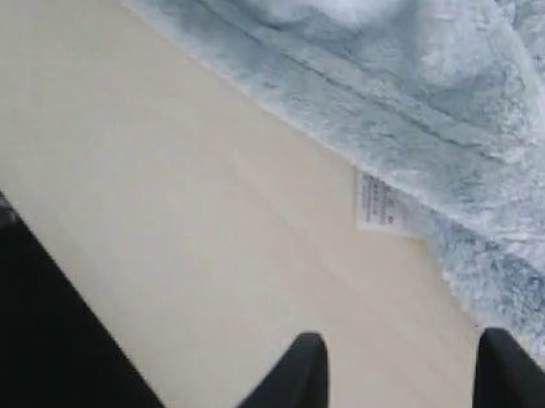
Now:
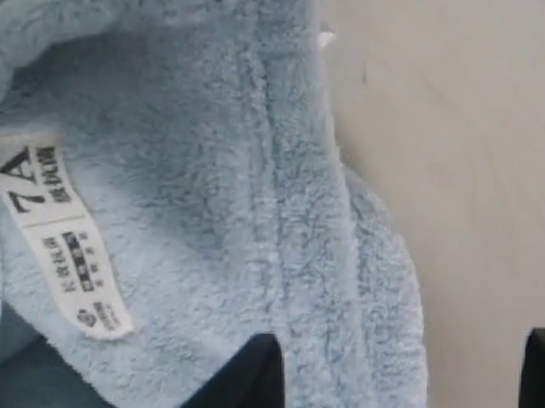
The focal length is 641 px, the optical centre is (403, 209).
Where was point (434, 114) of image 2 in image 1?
out of view
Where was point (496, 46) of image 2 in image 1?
out of view
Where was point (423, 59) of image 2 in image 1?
out of view
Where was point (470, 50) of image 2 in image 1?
out of view
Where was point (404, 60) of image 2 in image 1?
out of view
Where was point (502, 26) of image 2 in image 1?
out of view
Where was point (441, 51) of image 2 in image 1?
out of view
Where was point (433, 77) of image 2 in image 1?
out of view
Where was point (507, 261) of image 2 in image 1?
out of view
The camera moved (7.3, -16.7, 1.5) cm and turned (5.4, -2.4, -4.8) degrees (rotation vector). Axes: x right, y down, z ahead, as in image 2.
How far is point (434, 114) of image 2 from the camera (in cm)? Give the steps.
Match in image 1: out of view, so can't triangulate
Estimated depth ~ 18.7 cm
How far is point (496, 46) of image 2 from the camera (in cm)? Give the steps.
Match in image 1: out of view, so can't triangulate
Estimated depth ~ 18.3 cm
